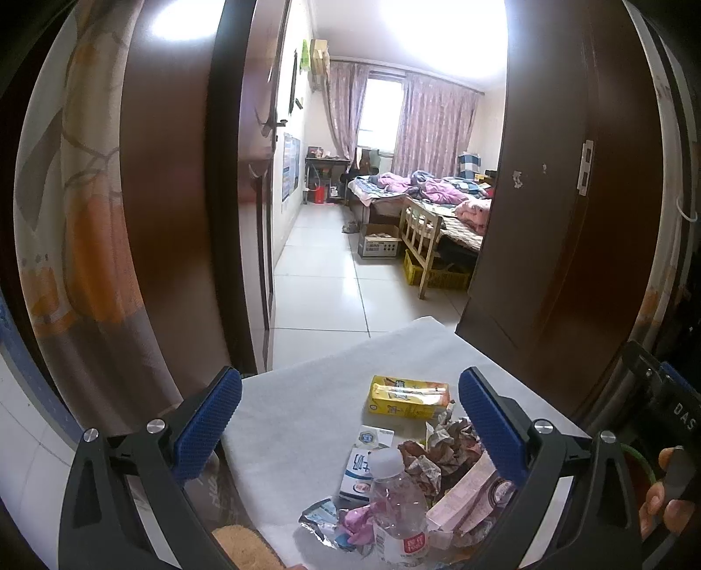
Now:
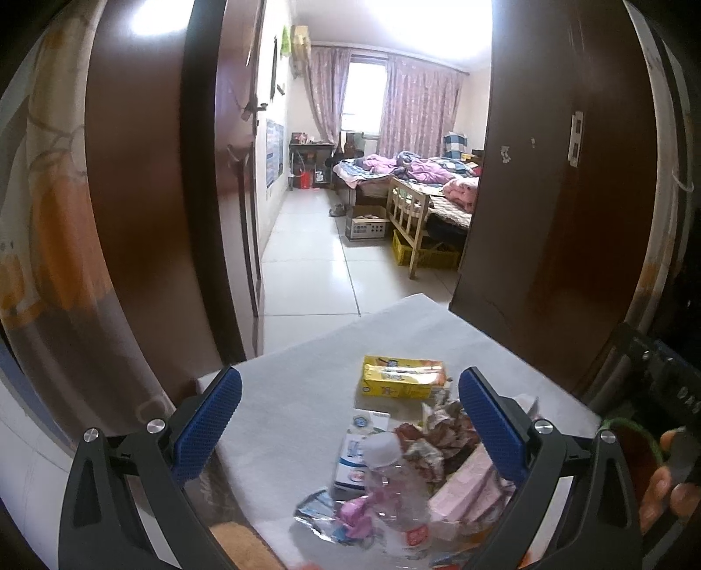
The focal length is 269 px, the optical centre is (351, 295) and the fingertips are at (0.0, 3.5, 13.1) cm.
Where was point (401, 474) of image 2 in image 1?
[401, 486]
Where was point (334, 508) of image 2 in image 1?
[338, 516]
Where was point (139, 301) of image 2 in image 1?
[162, 312]
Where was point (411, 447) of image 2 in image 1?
[413, 462]
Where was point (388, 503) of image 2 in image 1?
[389, 513]
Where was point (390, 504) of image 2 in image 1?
[391, 514]
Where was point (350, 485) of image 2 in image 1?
[354, 496]
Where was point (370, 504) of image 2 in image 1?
[372, 513]
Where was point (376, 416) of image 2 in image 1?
[382, 433]
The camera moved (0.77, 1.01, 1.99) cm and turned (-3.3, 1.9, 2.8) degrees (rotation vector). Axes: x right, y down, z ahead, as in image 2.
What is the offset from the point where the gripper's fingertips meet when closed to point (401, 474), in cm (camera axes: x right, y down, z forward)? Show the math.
Same point in image 1: (401, 486)
Lens distortion: too large to triangulate
Estimated depth ≈ 18.3 cm
Right of the camera ≈ 4.1 cm
Down from the camera ≈ 14.7 cm
From the fingertips = (right, down, depth) − fingertips = (4.1, 14.7, 18.3) − (0.0, 3.5, 13.1) = (4.1, 11.2, 5.2) cm
Would closing now pinch that exact spot? no
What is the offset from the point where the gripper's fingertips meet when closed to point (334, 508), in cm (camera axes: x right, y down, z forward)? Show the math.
Same point in image 1: (338, 516)
Lens distortion: too large to triangulate
Estimated depth ≈ 23.6 cm
Right of the camera ≈ -1.9 cm
Down from the camera ≈ 24.5 cm
From the fingertips = (right, down, depth) − fingertips = (-1.9, 24.5, 23.6) − (0.0, 3.5, 13.1) = (-1.9, 21.0, 10.5) cm
Would closing now pinch that exact spot? no
